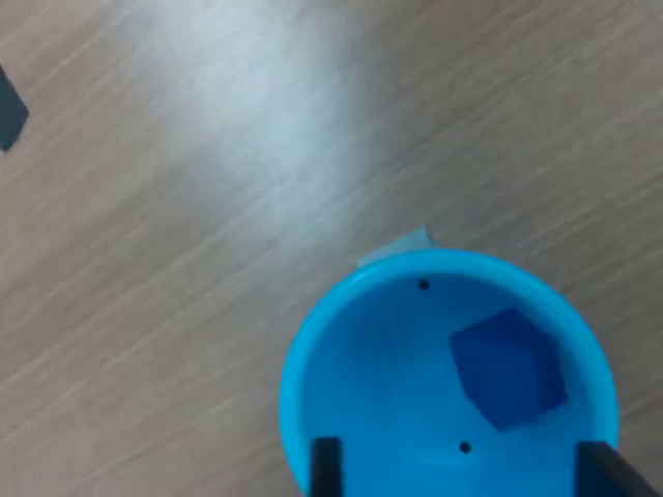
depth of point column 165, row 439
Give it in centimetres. Point column 165, row 439 sits about 29.2 centimetres away.
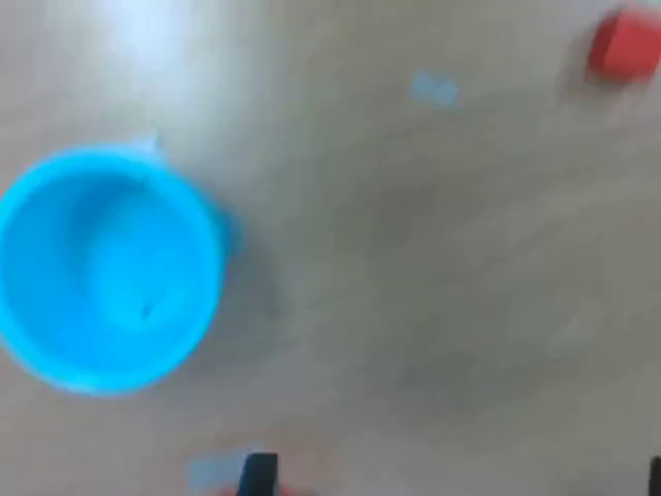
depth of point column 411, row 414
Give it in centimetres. Point column 411, row 414 sits about 35.7 centimetres away.
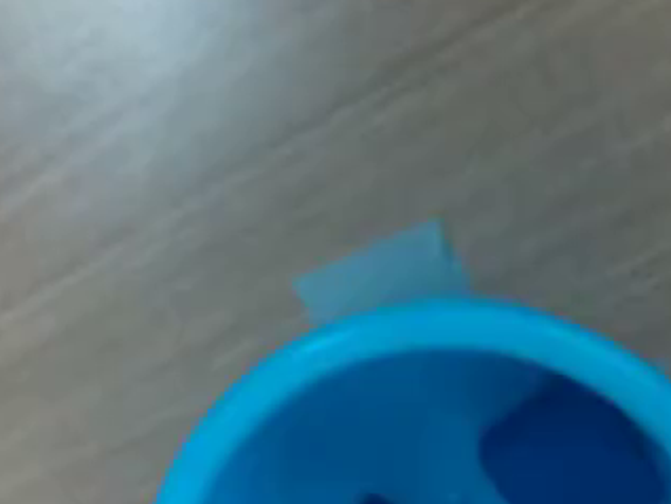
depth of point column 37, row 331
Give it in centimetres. Point column 37, row 331 sits about 28.0 centimetres away.
